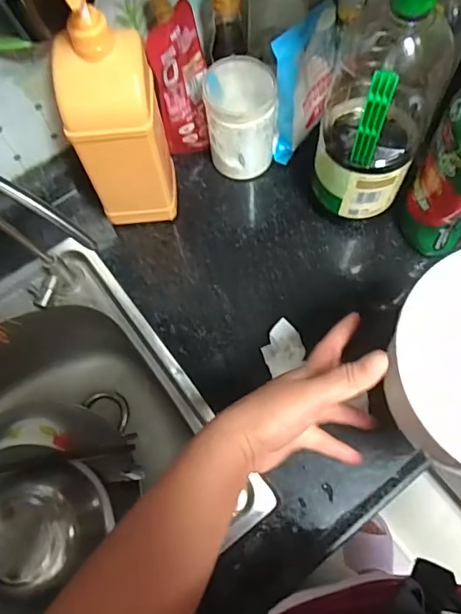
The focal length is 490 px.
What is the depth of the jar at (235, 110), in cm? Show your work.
Endpoints: (239, 56), (239, 181)
Real span ≈ 15.6 cm
Apparent span = 181 - 56 = 125 px
Depth = focal length · real span / apparent span = 490 · 15.6 / 125 = 61.2 cm
